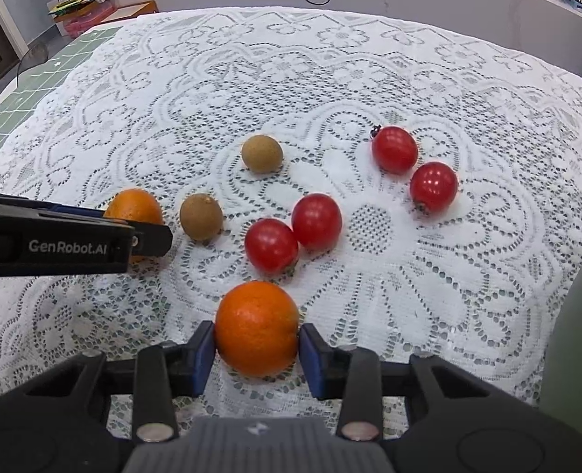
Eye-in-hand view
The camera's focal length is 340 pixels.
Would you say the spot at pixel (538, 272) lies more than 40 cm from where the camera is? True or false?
false
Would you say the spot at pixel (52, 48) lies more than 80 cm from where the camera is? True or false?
true
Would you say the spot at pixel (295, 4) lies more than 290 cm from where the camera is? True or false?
false
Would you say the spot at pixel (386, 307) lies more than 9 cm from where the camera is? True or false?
true
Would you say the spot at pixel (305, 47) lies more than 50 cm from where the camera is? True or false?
false
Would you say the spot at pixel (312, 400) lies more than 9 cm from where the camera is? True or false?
true
